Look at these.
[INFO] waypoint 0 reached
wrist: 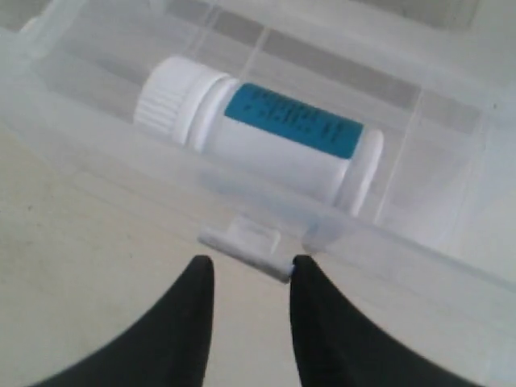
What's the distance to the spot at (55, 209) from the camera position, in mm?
approx. 305 mm
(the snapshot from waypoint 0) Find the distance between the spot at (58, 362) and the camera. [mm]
approx. 256 mm
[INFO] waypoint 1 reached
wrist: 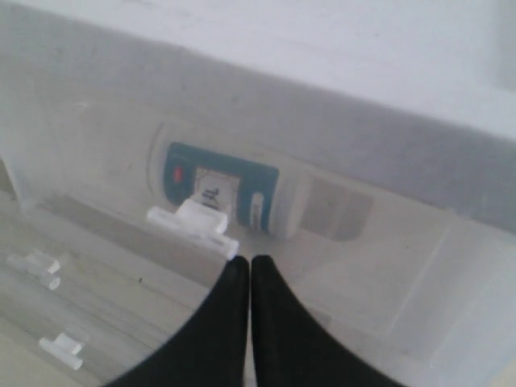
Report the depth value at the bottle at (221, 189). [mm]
approx. 116 mm
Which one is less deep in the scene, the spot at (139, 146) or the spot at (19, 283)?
the spot at (139, 146)
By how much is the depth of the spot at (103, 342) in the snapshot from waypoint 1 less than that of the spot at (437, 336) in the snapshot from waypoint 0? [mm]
53 mm
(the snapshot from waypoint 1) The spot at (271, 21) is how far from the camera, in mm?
approx. 111 mm
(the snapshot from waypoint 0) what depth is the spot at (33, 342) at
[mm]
approx. 263 mm
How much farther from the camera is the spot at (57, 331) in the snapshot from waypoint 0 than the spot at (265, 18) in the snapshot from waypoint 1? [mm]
152 mm
